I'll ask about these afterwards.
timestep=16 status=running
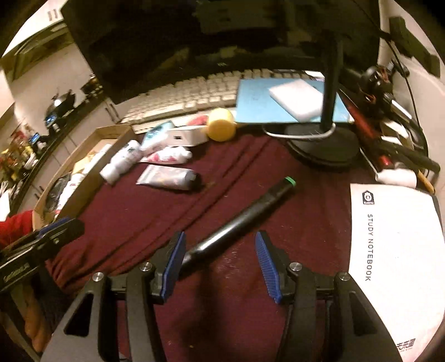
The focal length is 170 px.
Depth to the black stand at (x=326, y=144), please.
Its depth is about 17.0 centimeters.

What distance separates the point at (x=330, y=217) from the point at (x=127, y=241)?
Around 21.5 centimeters.

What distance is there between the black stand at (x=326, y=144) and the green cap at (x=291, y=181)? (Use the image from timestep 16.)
The distance is about 7.2 centimeters.

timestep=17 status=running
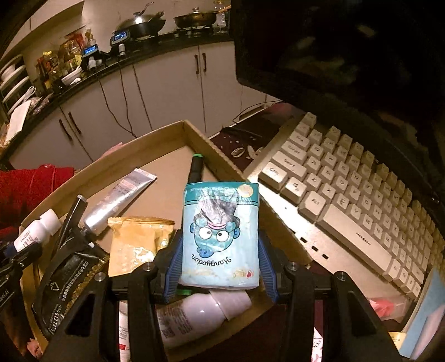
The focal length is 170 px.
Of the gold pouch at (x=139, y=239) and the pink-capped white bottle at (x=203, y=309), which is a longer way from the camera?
I'd go with the gold pouch.

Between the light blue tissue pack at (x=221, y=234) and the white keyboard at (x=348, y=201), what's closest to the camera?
Should be the light blue tissue pack.

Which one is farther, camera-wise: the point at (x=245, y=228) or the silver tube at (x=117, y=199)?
The more distant is the silver tube at (x=117, y=199).

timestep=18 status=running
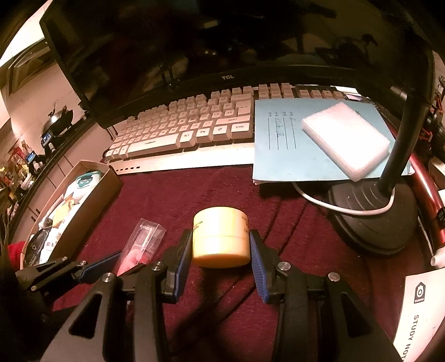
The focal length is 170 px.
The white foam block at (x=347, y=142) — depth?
Somewhere near 11.9 centimeters.

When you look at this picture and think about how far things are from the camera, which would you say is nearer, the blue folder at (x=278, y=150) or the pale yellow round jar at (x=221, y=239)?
The pale yellow round jar sits closer.

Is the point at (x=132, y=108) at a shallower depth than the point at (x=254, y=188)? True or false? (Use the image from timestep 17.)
False

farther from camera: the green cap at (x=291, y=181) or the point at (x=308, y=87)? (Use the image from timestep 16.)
I'd go with the point at (x=308, y=87).

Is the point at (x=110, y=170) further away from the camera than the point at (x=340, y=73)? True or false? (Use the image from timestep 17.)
True

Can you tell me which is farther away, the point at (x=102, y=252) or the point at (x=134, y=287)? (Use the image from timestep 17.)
The point at (x=102, y=252) lies farther out.

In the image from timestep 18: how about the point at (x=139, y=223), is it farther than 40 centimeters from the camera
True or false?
False

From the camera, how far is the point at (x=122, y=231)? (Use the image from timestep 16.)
The camera is 18.2 centimeters from the point at (x=122, y=231).

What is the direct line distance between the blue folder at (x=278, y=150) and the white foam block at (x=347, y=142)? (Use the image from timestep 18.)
Best guess: 6.9 centimeters.

